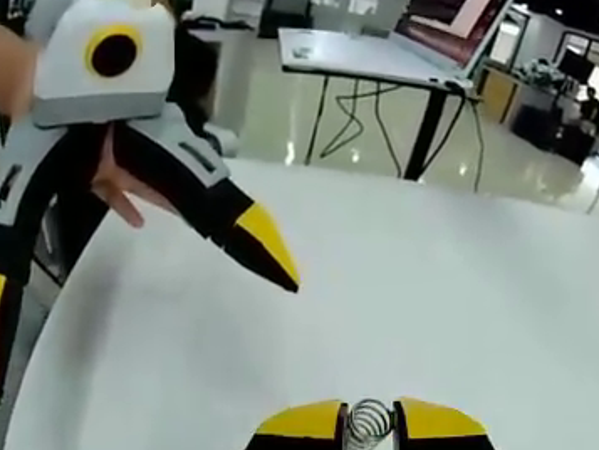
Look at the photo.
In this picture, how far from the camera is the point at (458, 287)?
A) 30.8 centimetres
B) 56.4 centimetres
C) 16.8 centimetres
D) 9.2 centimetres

A)

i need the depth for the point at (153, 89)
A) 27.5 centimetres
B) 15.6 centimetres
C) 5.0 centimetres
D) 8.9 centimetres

B)

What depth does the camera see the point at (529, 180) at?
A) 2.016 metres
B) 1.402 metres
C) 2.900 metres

C)

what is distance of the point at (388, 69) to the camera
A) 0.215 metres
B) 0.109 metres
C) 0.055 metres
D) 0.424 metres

D)

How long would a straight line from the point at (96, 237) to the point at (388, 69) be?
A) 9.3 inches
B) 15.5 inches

B)

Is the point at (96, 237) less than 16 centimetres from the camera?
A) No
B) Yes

A)

